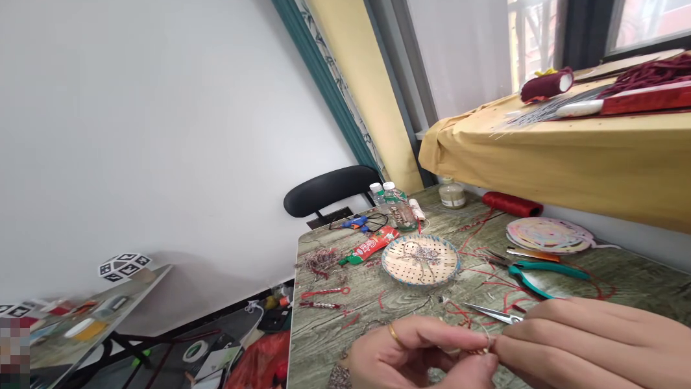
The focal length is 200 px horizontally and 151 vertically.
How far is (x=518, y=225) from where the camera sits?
47.9cm

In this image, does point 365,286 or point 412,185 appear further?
point 412,185

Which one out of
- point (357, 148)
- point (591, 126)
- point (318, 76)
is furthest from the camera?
point (357, 148)

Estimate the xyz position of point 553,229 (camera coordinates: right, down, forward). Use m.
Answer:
(0.471, 0.105, 0.436)

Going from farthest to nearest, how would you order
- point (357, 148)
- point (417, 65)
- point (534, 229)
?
point (357, 148) > point (417, 65) > point (534, 229)

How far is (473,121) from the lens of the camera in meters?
0.54

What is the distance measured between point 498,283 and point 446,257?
11.7 cm

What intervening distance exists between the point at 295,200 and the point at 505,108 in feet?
2.82

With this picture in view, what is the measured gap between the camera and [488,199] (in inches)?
22.91

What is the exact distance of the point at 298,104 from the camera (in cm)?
83.6

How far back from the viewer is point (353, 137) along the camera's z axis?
0.87m

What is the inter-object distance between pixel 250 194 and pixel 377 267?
0.82 m

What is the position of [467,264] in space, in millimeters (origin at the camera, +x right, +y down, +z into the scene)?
(279, 211, 449)

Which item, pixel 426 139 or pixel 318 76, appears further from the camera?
pixel 318 76

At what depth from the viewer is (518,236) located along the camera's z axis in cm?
45.4

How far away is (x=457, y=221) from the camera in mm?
602

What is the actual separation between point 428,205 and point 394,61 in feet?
2.09

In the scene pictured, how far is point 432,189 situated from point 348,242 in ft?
1.46

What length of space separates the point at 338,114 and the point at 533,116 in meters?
0.63

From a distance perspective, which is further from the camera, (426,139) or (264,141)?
(264,141)

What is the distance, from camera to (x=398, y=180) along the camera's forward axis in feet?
2.69

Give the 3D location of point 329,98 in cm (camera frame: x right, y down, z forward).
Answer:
(-6.0, -49.0, 79.2)

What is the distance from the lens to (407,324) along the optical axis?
0.12 metres
